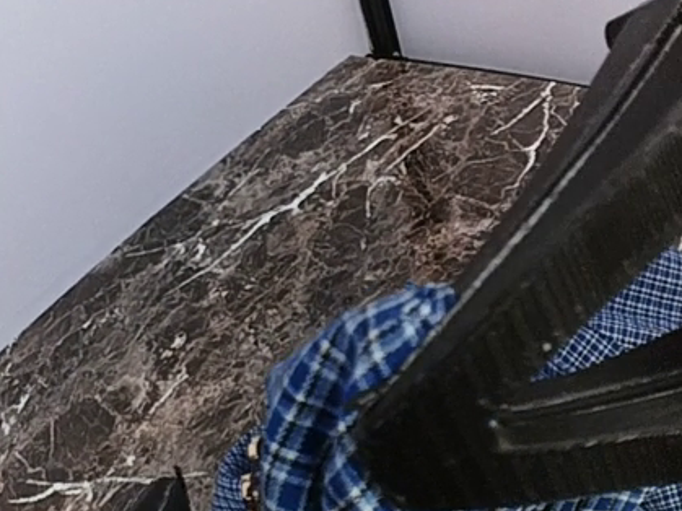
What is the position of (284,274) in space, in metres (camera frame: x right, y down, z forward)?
(-0.047, 0.016, 0.465)

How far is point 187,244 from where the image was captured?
526 millimetres

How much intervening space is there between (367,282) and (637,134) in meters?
0.385

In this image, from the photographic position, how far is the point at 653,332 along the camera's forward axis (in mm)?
302

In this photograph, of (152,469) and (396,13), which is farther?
(396,13)

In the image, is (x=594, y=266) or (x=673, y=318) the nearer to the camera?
(x=594, y=266)

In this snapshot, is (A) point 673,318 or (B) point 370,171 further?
(B) point 370,171

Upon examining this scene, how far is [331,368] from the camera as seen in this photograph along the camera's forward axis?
75mm

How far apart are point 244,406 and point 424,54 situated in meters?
0.564

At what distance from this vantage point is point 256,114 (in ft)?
2.131

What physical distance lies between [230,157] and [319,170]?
0.416 feet

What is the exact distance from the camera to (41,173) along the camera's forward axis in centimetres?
47.4

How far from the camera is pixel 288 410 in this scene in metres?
0.077

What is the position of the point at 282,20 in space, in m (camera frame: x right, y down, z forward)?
(-0.068, -0.285, 0.636)

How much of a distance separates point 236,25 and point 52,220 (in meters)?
0.298

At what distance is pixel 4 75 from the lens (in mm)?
417

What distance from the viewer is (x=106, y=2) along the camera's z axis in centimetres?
46.8

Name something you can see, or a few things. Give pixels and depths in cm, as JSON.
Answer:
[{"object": "lifted cloth", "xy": [334, 476], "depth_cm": 7.1}]
